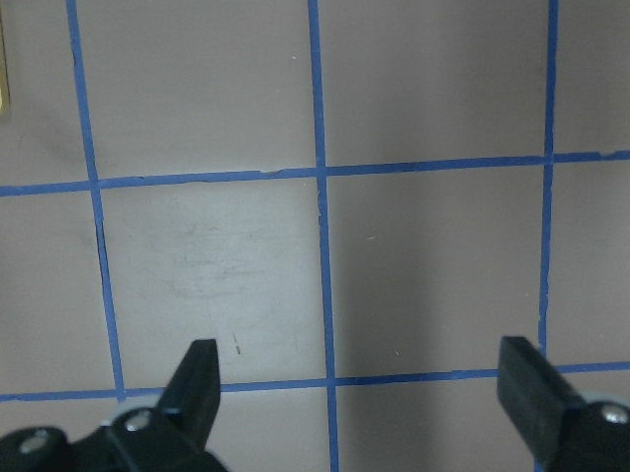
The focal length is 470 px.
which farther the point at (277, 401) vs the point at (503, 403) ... The point at (277, 401).
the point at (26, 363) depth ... 532 mm.
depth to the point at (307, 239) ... 505 mm.
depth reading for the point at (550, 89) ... 475 mm.
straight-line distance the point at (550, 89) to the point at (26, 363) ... 643 mm.
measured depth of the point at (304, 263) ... 509 mm.
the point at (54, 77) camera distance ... 478 mm.
